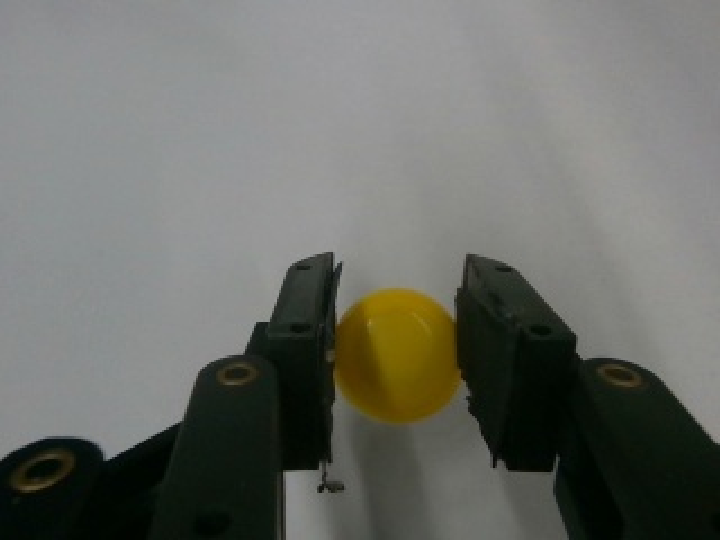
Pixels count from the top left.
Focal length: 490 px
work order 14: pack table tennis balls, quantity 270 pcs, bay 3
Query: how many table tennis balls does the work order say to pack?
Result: it says to pack 270 pcs.
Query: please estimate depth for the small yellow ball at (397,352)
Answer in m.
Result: Around 0.084 m
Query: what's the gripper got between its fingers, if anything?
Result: it has a shiny yellow ball between its fingers.
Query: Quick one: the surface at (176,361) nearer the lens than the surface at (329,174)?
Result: Yes
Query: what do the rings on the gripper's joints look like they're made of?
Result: they look like a brassy metal.
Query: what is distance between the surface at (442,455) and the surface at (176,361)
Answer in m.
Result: Around 0.077 m
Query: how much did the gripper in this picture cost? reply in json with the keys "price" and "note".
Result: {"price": null, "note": "can't tell the price from the photo"}
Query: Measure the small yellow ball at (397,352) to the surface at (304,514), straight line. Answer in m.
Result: Around 0.065 m
